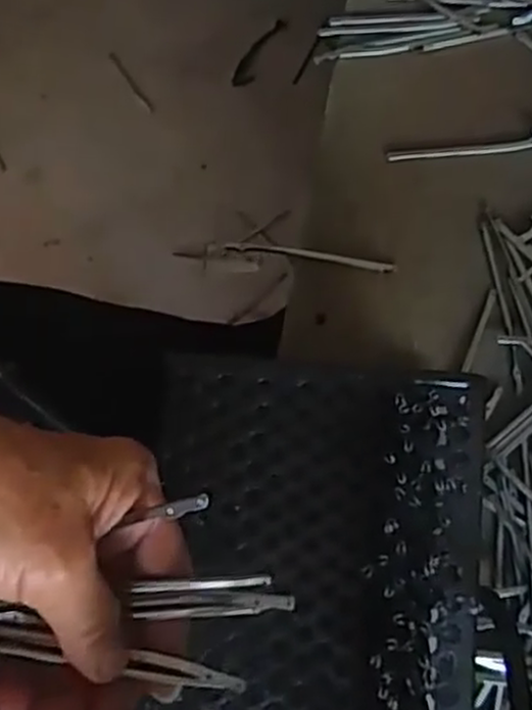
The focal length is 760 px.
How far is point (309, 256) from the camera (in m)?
0.452
